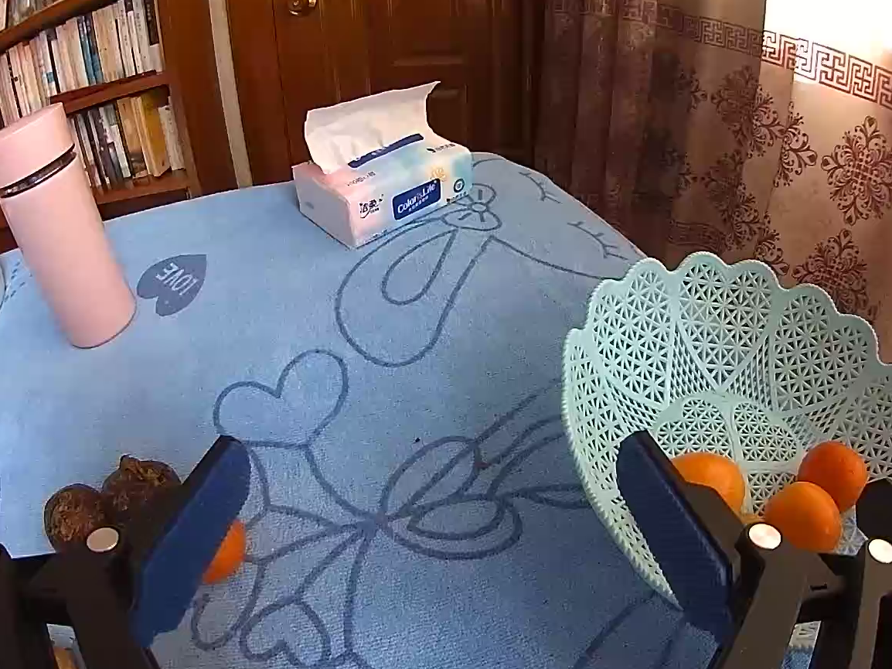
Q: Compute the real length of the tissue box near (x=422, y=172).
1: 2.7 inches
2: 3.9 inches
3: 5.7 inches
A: 3
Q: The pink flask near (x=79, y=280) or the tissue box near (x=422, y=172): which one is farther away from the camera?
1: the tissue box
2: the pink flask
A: 1
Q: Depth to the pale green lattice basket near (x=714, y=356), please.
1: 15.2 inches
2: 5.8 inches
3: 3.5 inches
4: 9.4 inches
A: 4
